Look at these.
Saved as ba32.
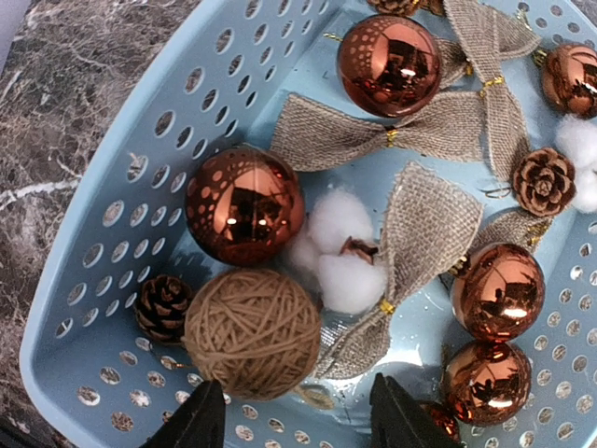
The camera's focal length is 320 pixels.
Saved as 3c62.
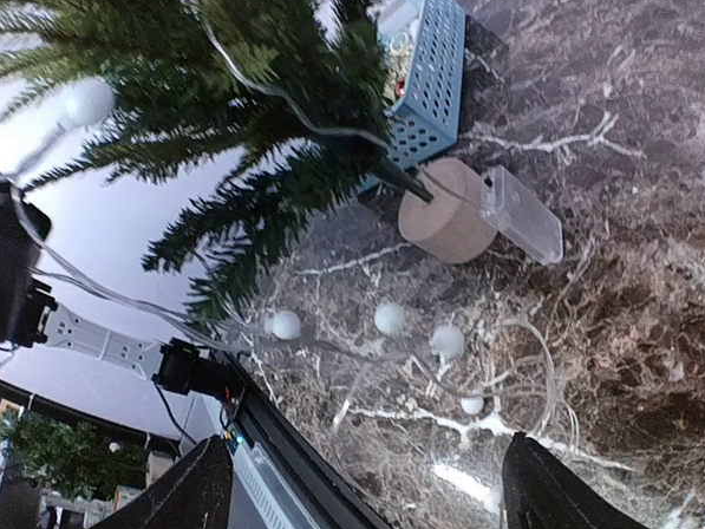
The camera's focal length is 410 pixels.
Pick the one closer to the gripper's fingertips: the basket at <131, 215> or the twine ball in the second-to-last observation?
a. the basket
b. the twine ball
b
